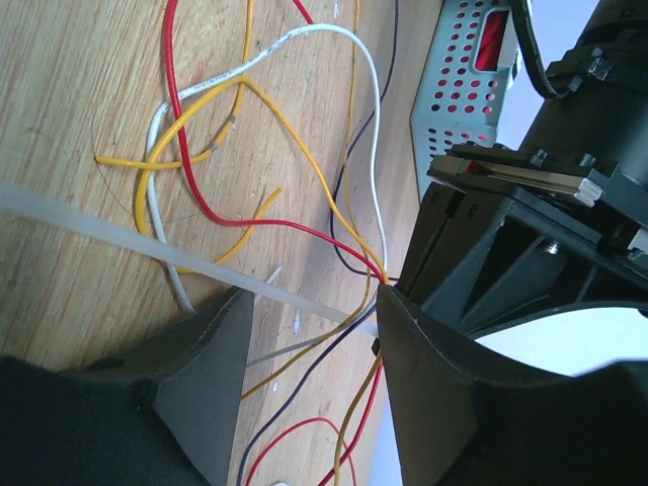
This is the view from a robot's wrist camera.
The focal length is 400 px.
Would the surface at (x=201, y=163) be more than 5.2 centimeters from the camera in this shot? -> Yep
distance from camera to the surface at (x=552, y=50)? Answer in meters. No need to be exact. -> About 0.65 meters
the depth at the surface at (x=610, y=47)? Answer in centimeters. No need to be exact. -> About 15 centimeters
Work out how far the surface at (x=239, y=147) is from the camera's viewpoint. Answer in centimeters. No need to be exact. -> About 14 centimeters
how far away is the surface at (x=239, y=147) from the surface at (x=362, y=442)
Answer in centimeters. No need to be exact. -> About 48 centimeters
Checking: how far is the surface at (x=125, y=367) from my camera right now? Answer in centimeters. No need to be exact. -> About 7 centimeters
